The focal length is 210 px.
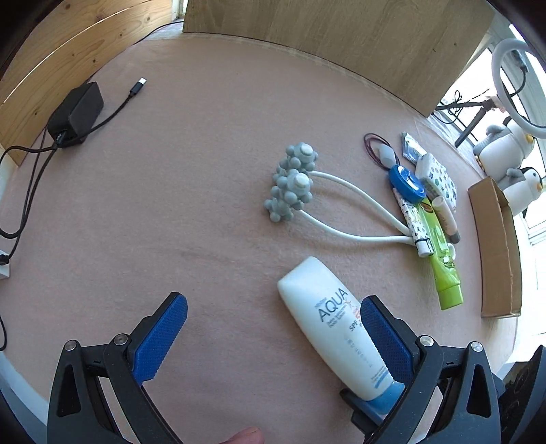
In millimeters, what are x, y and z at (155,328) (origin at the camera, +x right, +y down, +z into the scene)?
(-51, 42, 74)

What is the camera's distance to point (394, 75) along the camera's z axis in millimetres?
284

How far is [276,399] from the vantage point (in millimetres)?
115

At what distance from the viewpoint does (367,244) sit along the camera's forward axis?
173 millimetres

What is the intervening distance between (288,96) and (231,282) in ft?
0.716

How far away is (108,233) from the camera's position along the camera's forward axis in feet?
0.406

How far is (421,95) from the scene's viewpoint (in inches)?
11.76

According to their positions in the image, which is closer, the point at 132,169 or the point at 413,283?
the point at 132,169

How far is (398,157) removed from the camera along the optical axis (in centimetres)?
23.3

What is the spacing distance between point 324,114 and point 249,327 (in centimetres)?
23.7

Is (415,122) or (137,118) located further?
(415,122)

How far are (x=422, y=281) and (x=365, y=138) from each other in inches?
7.10

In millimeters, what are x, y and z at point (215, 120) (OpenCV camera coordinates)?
(-57, -108, 179)

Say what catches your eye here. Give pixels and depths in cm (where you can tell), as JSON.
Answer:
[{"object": "grey massager", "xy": [289, 181], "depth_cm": 12.4}, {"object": "cardboard box", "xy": [496, 249]}]

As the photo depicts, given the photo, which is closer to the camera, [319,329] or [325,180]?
[319,329]

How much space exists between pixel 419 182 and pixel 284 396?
247 mm

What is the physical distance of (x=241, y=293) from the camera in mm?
136

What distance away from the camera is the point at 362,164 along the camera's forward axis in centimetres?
20.6
